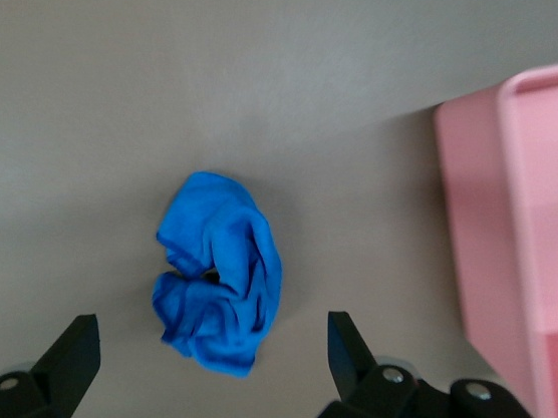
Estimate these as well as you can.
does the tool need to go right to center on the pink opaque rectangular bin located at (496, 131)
Yes.
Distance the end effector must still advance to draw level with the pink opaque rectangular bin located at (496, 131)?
3.3 inches.
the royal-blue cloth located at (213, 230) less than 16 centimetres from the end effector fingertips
Yes.
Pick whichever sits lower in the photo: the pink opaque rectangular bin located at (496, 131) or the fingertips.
The fingertips.
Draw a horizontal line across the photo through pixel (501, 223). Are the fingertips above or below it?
Below.
